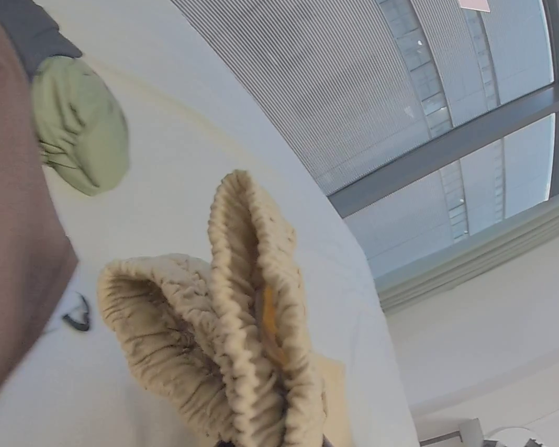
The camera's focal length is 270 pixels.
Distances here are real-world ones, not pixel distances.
Question: Measure how far the point at 201,157 and the point at 193,442 are from each other. Reply in plain English.
Answer: Straight line: 35.0 centimeters.

Question: Measure how far the point at 482,367 and the point at 326,121 are from each other. Reply in plain English.
Answer: Straight line: 190.4 centimeters.

Question: Measure how far the point at 69,132 and the point at 413,307 are from each other. Reply in plain English.
Answer: Straight line: 232.6 centimeters.

Question: Work out how far the point at 326,121 is from the camera's viewpoint. Reply in plain English.
Answer: The point at 326,121 sits about 138.6 centimeters away.

Question: Give the depth of the point at 482,367 relative to the camera. Reply in plain English.
Answer: 147.2 centimeters, roughly.

Question: Which lies at the greater depth: the point at 69,132 or the point at 201,157? Reply in plain English.
Answer: The point at 201,157 is the farther one.

Question: By what amount is the point at 413,307 deeper than the point at 87,102? Reply in plain English.
Answer: By about 181.2 centimeters.

